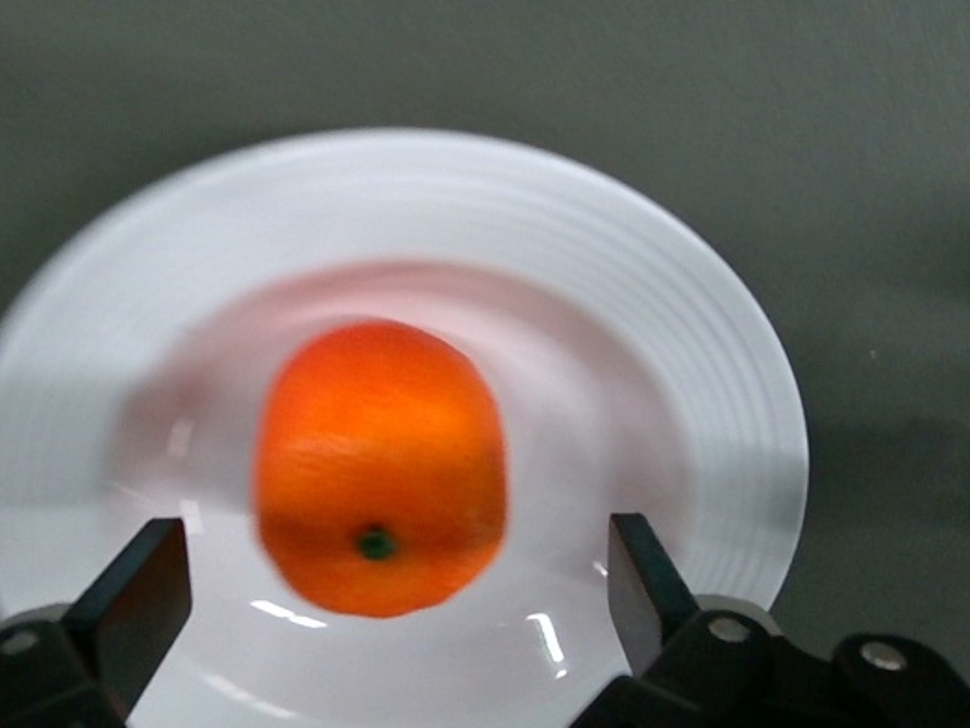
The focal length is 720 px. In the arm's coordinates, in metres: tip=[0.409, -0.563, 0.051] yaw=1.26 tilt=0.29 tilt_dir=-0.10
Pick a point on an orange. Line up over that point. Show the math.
Orange: at (380, 451)
Going straight down, the gripper lands at: (401, 562)
Offset right in the picture ~ -0.003 m
Offset up in the picture ~ 0.034 m
Picture right, in the arm's axes = (cos(yaw), sin(yaw)) = (cos(1.26), sin(1.26)) = (0.306, 0.952)
Picture up, in the arm's axes = (-sin(yaw), cos(yaw)) = (-0.952, 0.306)
Move = offset right * picture right + offset up * picture up = -0.003 * (0.306, 0.952) + 0.034 * (-0.952, 0.306) = (-0.033, 0.008) m
Goal = tip + move = (0.409, -0.563) + (-0.033, 0.008) = (0.376, -0.555) m
Distance to move = sqrt((-0.033)**2 + 0.008**2) = 0.034 m
Lined up before moving (within 0.02 m)? 0.034 >= 0.02, so no
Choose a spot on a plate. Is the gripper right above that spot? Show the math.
Plate: at (635, 367)
Going straight down, the gripper lands at: (401, 562)
Offset right in the picture ~ 0.062 m
Offset up in the picture ~ 0.030 m
Picture right, in the arm's axes = (cos(yaw), sin(yaw)) = (cos(1.26), sin(1.26)) = (0.306, 0.952)
Picture up, in the arm's axes = (-sin(yaw), cos(yaw)) = (-0.952, 0.306)
Move = offset right * picture right + offset up * picture up = 0.062 * (0.306, 0.952) + 0.030 * (-0.952, 0.306) = (-0.010, 0.068) m
Goal = tip + move = (0.409, -0.563) + (-0.010, 0.068) = (0.399, -0.495) m
Distance to move = sqrt((-0.010)**2 + 0.068**2) = 0.069 m
Lined up (within 0.02 m)? 0.069 >= 0.02, so no
